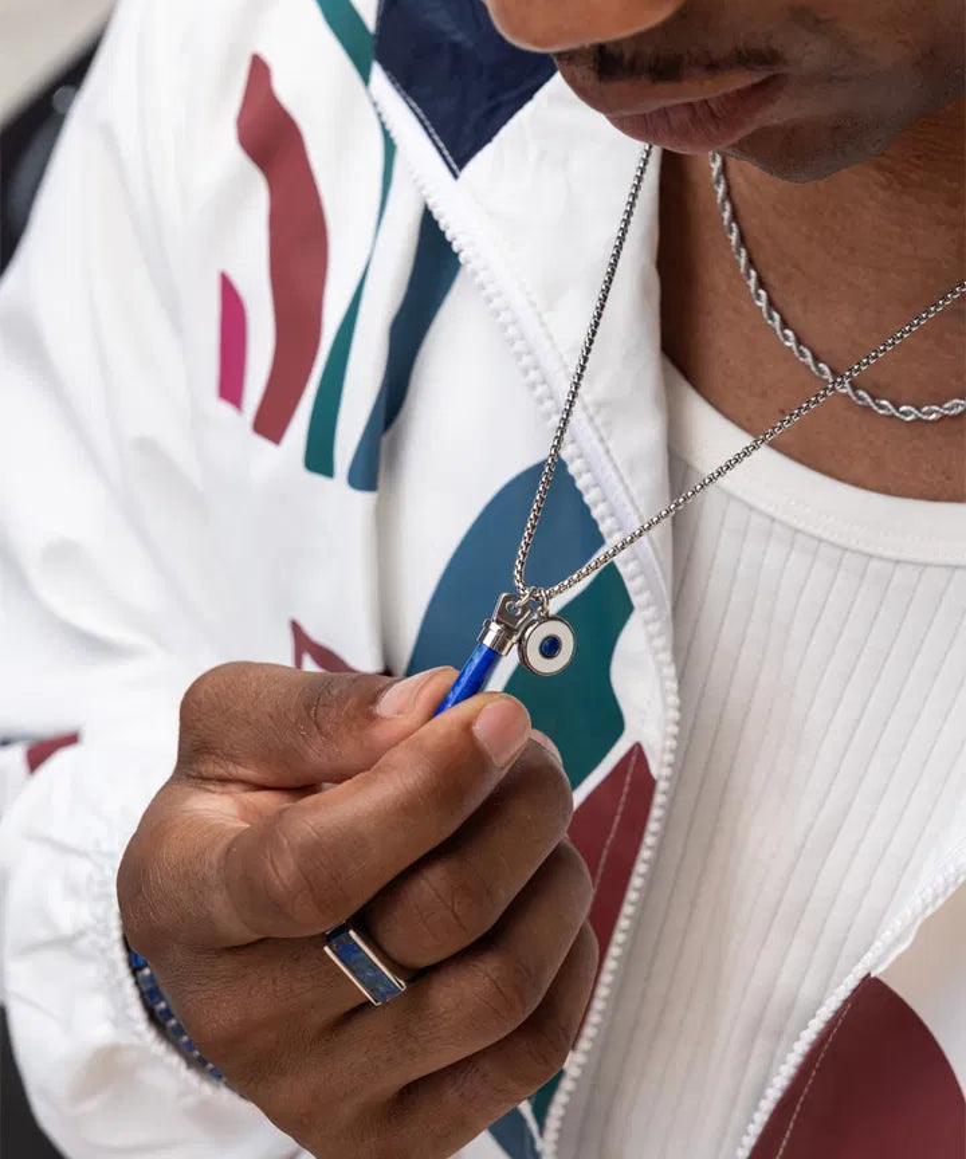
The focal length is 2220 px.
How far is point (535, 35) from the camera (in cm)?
60.0
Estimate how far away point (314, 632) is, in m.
0.84
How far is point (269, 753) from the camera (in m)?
0.67
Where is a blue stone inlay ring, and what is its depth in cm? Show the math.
Position in the image: (362, 965)
Edges: (330, 930), (392, 997)
Apparent size = sqrt((392 - 330)^2 + (997 - 930)^2) = 91 px
Actual size ≈ 2.6 cm
Depth = focal length * actual size / apparent size = 2220 * 2.6 / 91 = 63.4 cm
